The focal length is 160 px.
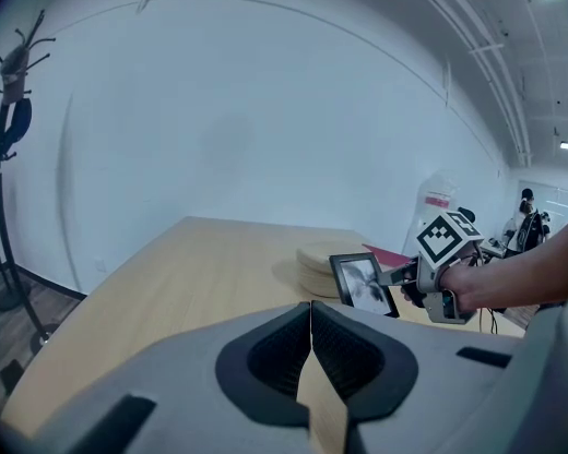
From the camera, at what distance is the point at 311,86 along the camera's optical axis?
0.731 m

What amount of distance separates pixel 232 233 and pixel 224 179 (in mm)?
301

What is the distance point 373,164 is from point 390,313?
966 millimetres

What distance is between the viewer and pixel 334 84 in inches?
29.26

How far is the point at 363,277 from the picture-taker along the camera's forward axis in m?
0.303

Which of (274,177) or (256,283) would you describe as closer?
(256,283)

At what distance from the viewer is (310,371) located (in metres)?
0.189

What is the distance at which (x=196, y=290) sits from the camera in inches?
12.68

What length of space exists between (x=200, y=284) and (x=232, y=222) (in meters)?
0.523

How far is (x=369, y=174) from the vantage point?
3.127 ft

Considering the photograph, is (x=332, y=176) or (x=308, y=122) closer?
(x=308, y=122)

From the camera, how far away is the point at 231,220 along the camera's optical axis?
849 mm

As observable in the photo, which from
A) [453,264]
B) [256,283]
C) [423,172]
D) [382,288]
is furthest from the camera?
[423,172]

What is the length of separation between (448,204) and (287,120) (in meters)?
1.298

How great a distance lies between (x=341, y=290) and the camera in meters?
0.284

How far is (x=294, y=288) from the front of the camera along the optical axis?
381 millimetres

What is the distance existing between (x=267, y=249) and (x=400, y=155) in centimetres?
113.9

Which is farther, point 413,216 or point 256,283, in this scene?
point 413,216

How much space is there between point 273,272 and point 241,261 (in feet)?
0.333

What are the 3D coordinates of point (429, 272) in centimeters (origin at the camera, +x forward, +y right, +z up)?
(18.1, 20.7, -6.8)

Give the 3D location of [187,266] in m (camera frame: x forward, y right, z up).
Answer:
(0.398, -0.250, -0.103)

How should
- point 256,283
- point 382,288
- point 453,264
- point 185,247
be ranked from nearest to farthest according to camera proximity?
point 453,264 < point 382,288 < point 256,283 < point 185,247

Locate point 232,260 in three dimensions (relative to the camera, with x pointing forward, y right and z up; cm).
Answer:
(47.1, -15.1, -9.7)
